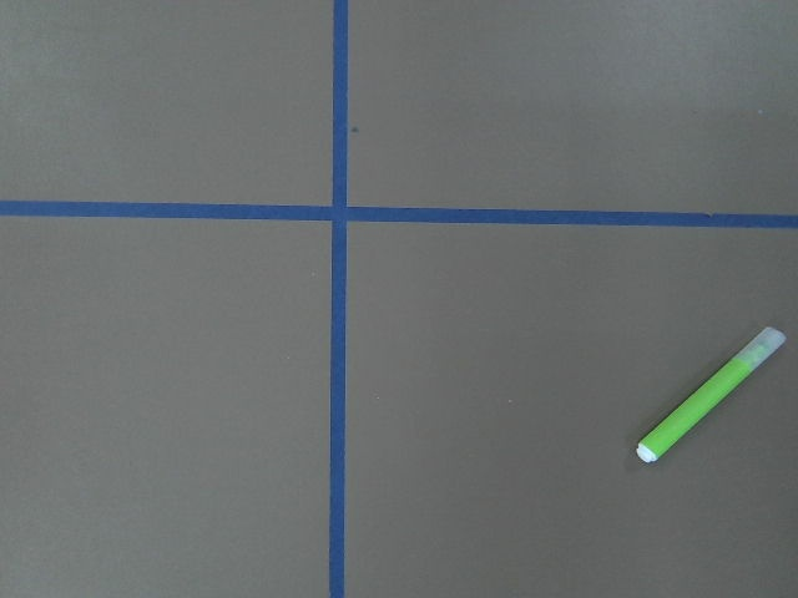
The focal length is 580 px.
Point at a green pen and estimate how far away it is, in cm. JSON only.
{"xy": [738, 368], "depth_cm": 41.2}
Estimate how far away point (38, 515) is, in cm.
37.5
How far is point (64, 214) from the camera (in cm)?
38.5
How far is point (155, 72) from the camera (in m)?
0.394
